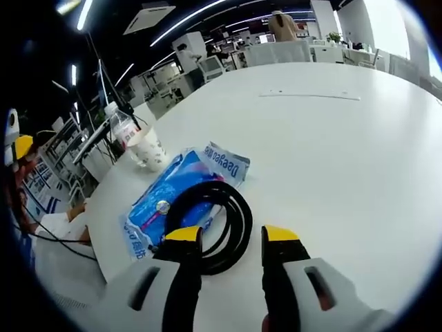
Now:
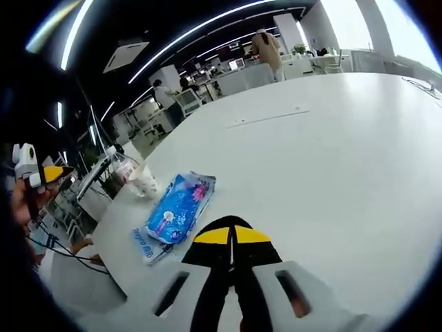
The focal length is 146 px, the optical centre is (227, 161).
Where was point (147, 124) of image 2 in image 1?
[165, 87]
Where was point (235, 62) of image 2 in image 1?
[265, 36]
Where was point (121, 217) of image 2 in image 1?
[117, 189]
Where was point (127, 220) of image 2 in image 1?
[122, 195]
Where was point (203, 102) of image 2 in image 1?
[227, 70]
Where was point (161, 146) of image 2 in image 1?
[176, 108]
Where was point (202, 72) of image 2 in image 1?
[228, 42]
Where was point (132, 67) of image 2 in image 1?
[155, 30]
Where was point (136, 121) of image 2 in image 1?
[154, 84]
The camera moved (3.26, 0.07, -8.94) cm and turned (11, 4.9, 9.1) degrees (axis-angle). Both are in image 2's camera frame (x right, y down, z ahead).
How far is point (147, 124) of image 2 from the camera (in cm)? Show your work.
In image 1: (165, 87)
Lens distortion: too large to triangulate
Depth ~ 435.1 cm
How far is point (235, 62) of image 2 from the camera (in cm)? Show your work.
In image 1: (265, 36)
Lens distortion: too large to triangulate
Depth ~ 294.4 cm
